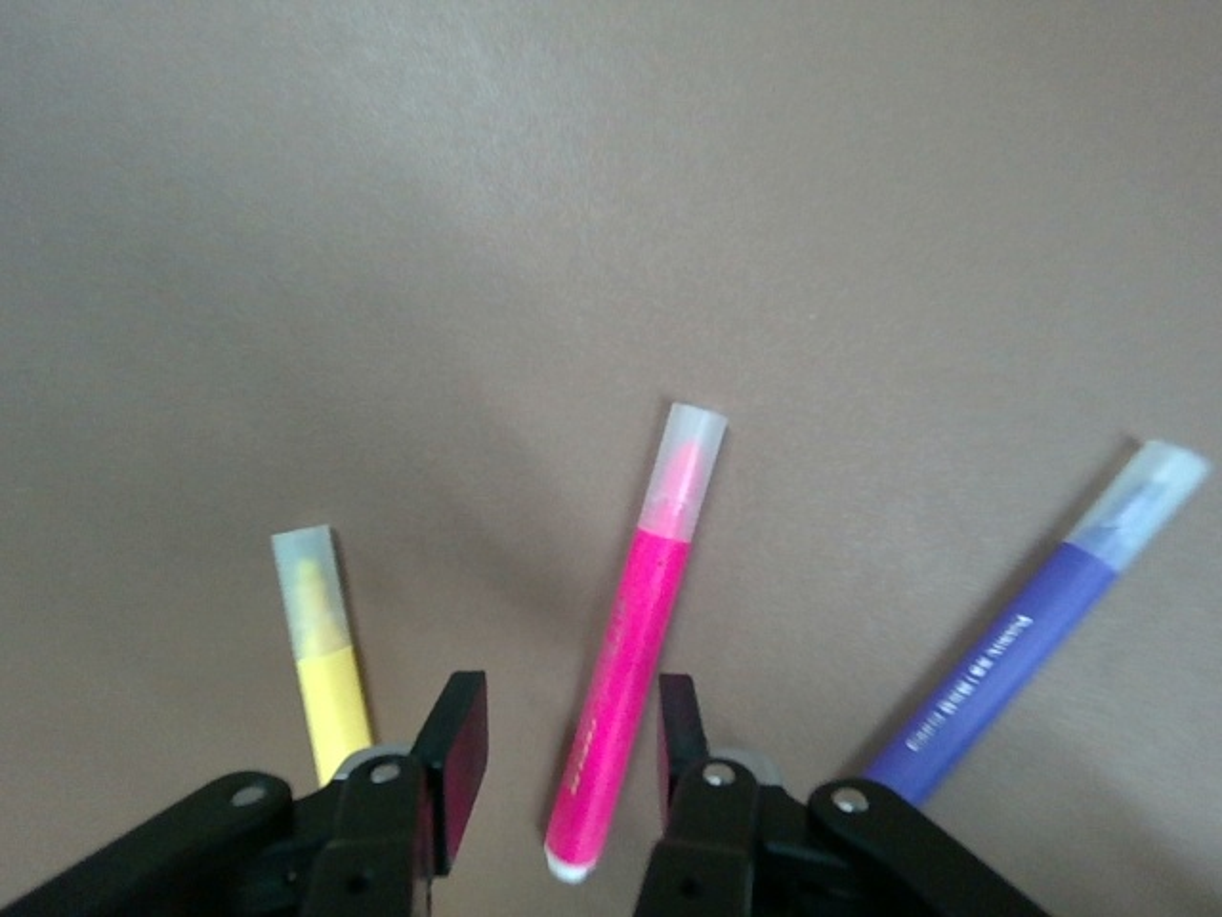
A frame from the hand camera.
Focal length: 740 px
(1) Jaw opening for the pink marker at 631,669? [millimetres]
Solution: 16mm
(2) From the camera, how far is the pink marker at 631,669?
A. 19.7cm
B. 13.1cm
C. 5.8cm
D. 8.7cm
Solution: A.
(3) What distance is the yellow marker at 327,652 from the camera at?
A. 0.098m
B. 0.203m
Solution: B.
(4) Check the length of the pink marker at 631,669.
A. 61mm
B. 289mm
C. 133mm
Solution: C.
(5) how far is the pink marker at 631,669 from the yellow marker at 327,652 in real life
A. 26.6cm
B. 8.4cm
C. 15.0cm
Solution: B.
